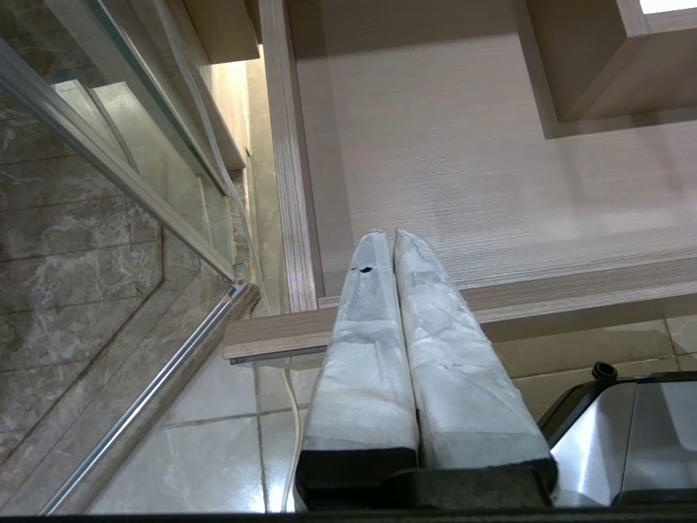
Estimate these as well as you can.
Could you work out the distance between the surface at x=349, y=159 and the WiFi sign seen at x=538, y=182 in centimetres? not in frame
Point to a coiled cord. not in view
